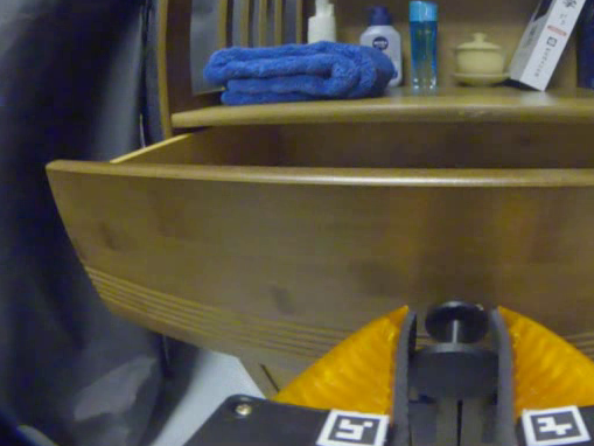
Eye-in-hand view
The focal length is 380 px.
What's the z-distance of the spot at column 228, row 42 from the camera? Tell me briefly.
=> Depth: 0.406 m.
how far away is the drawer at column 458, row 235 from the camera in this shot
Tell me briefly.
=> About 0.134 m from the camera.
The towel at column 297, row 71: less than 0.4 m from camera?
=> Yes.
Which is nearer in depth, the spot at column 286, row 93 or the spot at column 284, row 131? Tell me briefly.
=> That's the spot at column 286, row 93.
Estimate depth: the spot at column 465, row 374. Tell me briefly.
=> Depth: 0.112 m.
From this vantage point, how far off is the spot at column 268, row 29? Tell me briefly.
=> Depth: 0.499 m.
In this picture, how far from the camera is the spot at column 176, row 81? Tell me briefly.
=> I'd say 0.341 m.
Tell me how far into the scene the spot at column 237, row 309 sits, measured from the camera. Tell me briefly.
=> Depth: 0.200 m.
